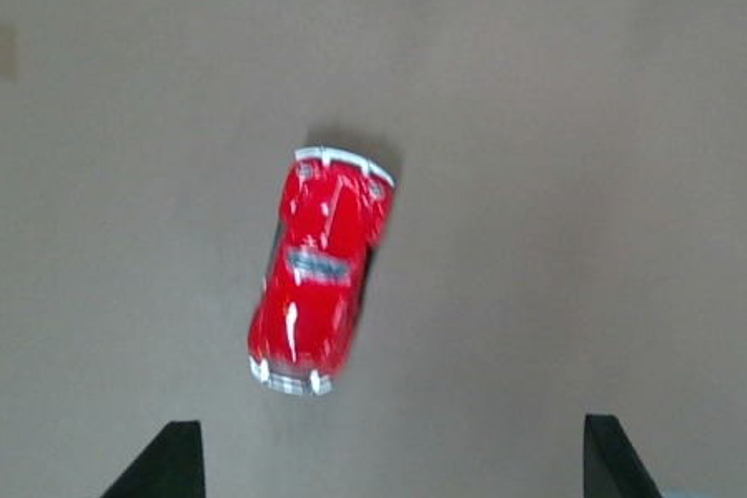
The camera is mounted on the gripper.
Give your best guess for how wide the toy at (335, 209) is.
1.6 in
